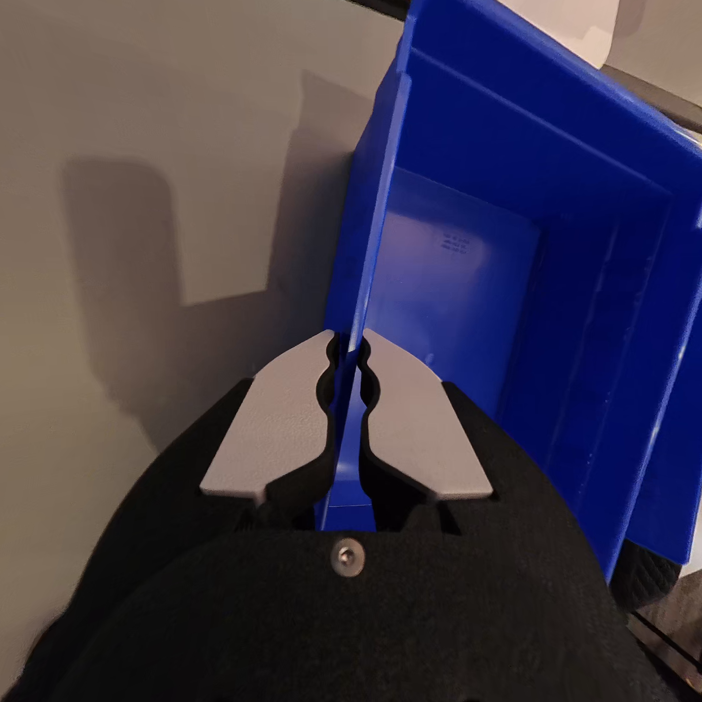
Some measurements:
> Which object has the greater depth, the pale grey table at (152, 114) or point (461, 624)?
The pale grey table at (152, 114) is more distant.
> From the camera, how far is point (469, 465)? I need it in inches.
2.7 in.
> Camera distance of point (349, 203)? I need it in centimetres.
The camera is 17.7 cm from point (349, 203).
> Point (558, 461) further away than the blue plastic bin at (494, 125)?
yep
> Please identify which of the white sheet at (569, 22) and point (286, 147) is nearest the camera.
It looks like point (286, 147) is nearer.
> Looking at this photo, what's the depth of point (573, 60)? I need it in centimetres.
The depth is 12.3 cm.
